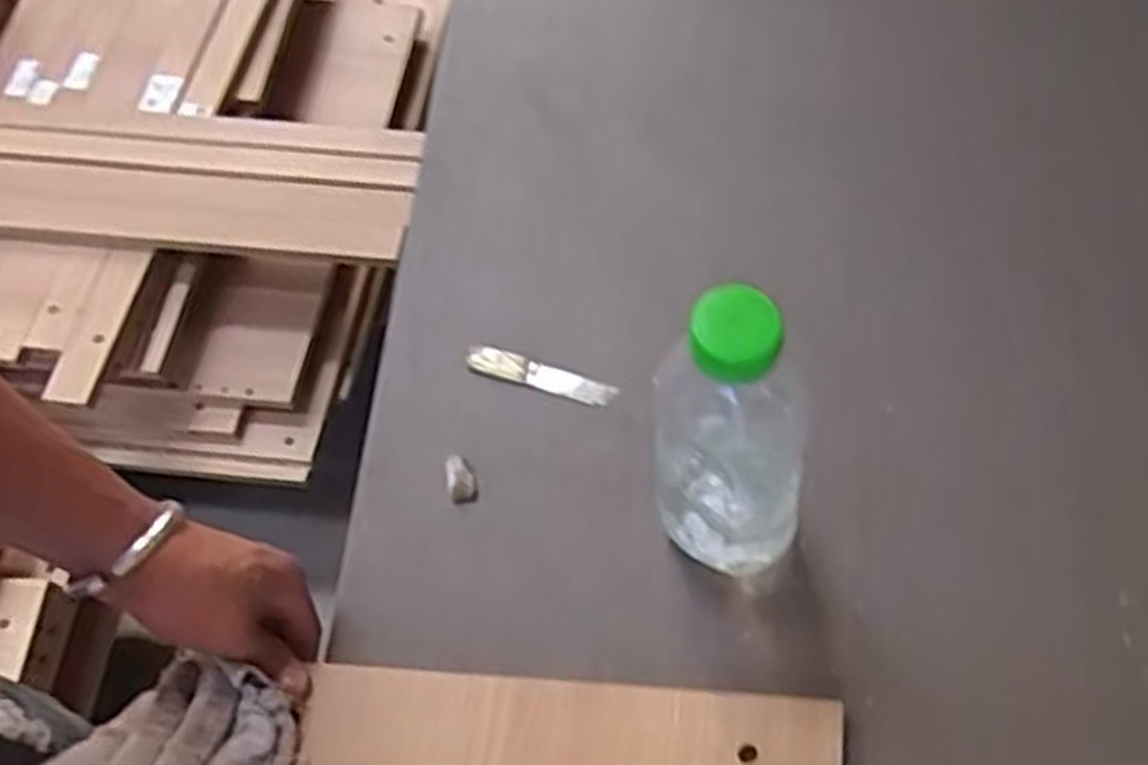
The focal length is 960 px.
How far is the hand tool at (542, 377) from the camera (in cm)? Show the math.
Opposite edges: (466, 356), (617, 398)
Real size across the view ≈ 10.5 cm
Size in the image = √((617 − 466)² + (398 − 356)²) = 157 px
Depth = focal length × real size / size in the image = 960 × 10.5 / 157 = 64.2 cm
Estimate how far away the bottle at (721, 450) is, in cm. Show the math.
Opposite edges: (734, 283), (734, 579)
Real size across the view ≈ 15.7 cm
Size in the image = 579 − 283 = 296 px
Depth = focal length × real size / size in the image = 960 × 15.7 / 296 = 50.9 cm
